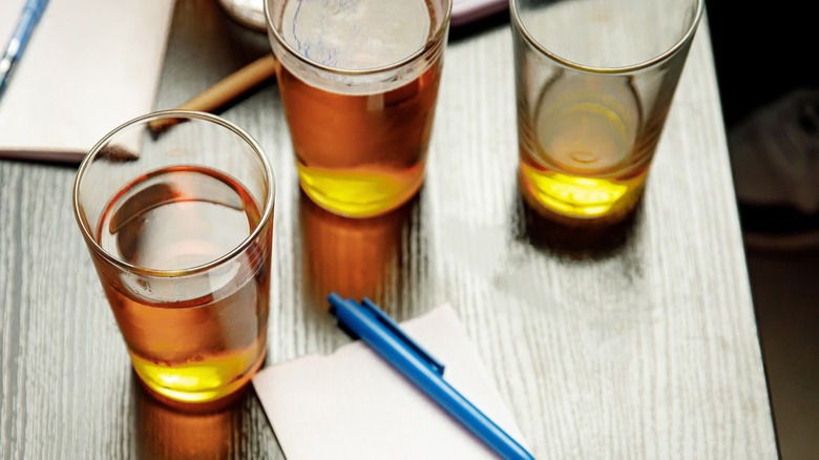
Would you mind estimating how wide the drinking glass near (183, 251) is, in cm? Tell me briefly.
Measured across, the drinking glass near (183, 251) comes to 6.8 centimeters.
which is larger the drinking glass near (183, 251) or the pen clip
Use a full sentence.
In actual size, the bigger of the pen clip and the drinking glass near (183, 251) is the drinking glass.
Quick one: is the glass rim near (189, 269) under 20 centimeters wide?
yep
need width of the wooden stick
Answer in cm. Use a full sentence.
The physical width of the wooden stick comes out to 1.0 centimeters.
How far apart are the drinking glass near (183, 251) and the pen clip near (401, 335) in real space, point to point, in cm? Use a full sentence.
The estimated distance from the pen clip near (401, 335) to the drinking glass near (183, 251) is 9.6 centimeters.
